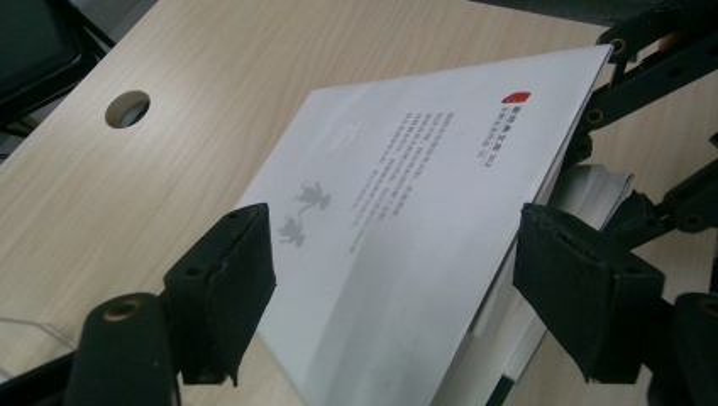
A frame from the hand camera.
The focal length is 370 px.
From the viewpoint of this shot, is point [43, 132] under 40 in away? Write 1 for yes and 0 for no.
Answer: 1
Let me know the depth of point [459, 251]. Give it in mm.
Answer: 129 mm
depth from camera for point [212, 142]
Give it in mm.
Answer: 348 mm
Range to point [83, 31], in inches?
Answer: 35.2 in
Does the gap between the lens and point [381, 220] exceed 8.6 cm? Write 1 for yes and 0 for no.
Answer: 1
